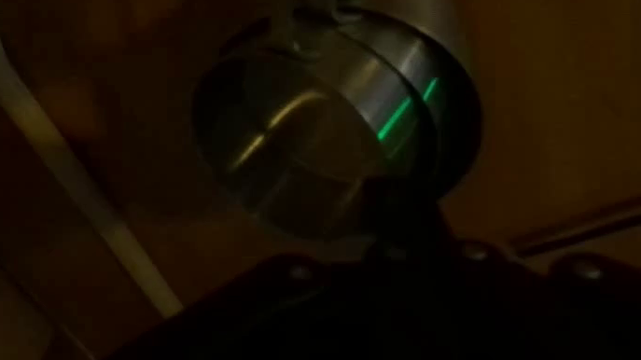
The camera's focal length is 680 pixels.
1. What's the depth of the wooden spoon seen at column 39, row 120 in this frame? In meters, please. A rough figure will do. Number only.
0.27
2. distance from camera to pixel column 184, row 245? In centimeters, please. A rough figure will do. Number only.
31
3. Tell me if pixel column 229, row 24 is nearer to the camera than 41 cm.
Yes
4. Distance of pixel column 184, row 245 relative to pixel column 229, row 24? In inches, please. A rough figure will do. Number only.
5
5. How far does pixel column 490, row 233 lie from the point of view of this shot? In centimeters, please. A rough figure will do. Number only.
28
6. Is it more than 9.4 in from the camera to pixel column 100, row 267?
Yes
